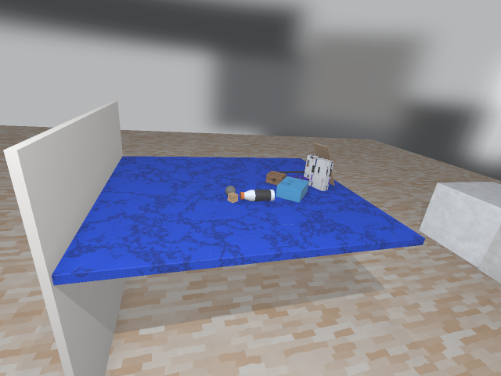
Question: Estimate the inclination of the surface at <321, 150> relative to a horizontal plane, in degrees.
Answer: 60

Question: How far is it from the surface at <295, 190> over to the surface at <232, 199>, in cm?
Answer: 26.1

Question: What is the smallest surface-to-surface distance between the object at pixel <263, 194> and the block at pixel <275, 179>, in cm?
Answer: 15.8

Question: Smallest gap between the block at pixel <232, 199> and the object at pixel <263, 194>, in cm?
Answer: 1.0

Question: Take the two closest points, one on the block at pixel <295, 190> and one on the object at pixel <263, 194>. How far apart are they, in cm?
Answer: 3.1

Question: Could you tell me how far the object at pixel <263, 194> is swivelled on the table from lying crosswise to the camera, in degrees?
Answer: 13

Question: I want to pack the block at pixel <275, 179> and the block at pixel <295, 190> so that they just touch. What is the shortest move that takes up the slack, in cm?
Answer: 2.0

